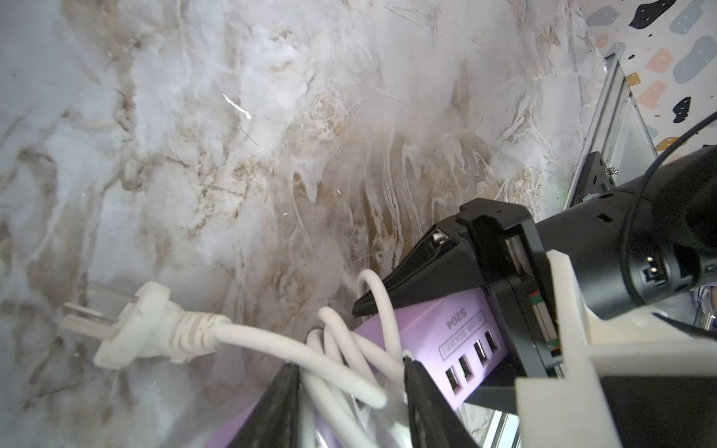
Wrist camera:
What is the Euclidean distance between the white plug at (143, 329) and pixel (248, 429)? Roughly is fine.

7 cm

Relative to the camera, is the white plug at (143, 329) nearer than pixel (248, 429)? Write 1 for yes and 0 for no.

0

Which is the more distant of pixel (230, 295) and pixel (370, 173)?

pixel (370, 173)

Which has the larger distance to the camera, pixel (482, 229) or pixel (360, 84)?

pixel (360, 84)

If you stretched a string from pixel (360, 84) straight to pixel (56, 66), how long would it be? Roughly is fine.

16 cm

Between pixel (370, 173) and pixel (482, 229), what's the distance? Roughly is fine.

9 cm

